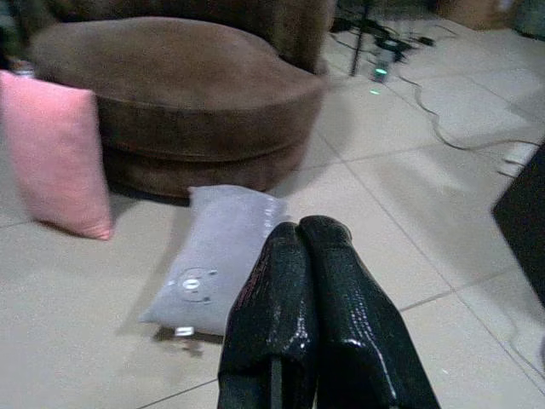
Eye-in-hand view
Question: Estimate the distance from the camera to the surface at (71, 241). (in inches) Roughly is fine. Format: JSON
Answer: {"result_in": 35}

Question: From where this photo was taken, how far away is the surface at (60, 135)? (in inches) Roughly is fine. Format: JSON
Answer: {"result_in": 30}

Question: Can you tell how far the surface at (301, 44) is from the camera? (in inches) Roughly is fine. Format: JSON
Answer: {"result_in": 35}

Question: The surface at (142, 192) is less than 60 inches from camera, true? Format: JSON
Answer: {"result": true}

